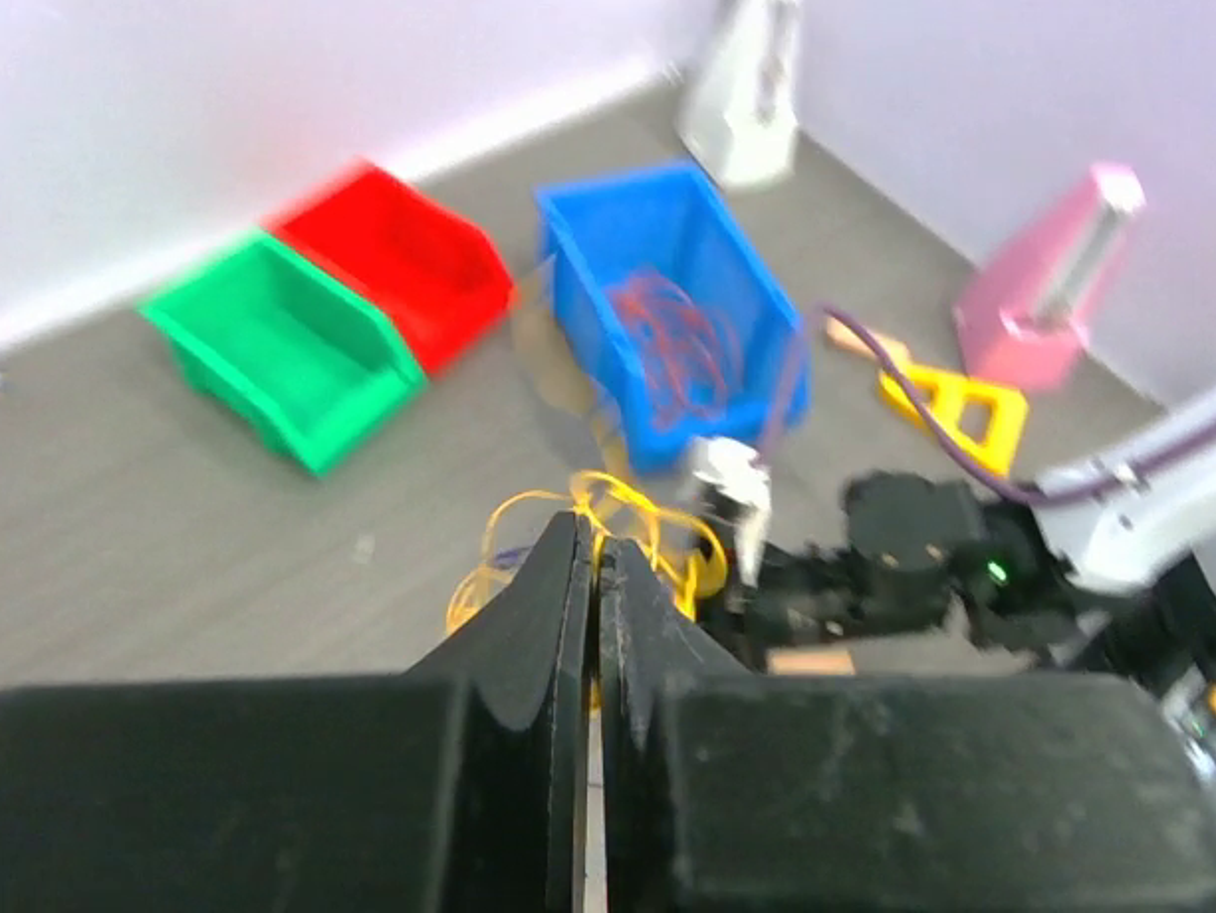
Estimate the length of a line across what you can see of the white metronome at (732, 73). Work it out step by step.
Physical size ≈ 9.9 cm
Edge pixels: (698, 73), (795, 75)
Size in pixels = √((795 − 698)² + (75 − 73)²) = 97 px
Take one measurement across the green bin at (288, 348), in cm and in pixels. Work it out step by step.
Physical size ≈ 18.9 cm
Edge pixels: (211, 263), (364, 438)
Size in pixels = √((364 − 211)² + (438 − 263)²) = 232 px
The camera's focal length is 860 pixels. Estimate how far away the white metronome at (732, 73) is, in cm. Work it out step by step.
Distance from the camera = focal length × physical size ÷ size in pixels = 860 × 9.9 ÷ 97 = 87.8 cm
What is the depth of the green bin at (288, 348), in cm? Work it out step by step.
Distance from the camera = focal length × physical size ÷ size in pixels = 860 × 18.9 ÷ 232 = 70.1 cm
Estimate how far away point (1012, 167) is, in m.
0.874
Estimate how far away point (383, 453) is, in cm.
68.9
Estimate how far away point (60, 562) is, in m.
0.605
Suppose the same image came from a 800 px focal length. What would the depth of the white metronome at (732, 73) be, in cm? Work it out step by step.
Distance from the camera = focal length × physical size ÷ size in pixels = 800 × 9.9 ÷ 97 = 81.6 cm
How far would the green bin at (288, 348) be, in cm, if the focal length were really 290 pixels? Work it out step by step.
Distance from the camera = focal length × physical size ÷ size in pixels = 290 × 18.9 ÷ 232 = 23.6 cm
